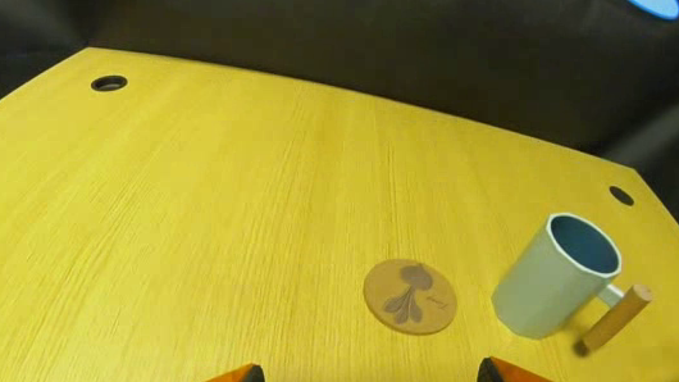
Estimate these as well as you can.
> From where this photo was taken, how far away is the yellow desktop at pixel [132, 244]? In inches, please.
Its depth is about 11.9 inches.
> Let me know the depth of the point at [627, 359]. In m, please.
Maybe 0.287 metres.
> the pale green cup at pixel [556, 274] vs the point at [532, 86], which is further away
The point at [532, 86] is the more distant one.
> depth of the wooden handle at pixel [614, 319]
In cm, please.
Looks like 24.7 centimetres.
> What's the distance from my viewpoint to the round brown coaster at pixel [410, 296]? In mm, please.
Its depth is about 316 millimetres.
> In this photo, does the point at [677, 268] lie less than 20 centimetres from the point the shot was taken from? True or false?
False
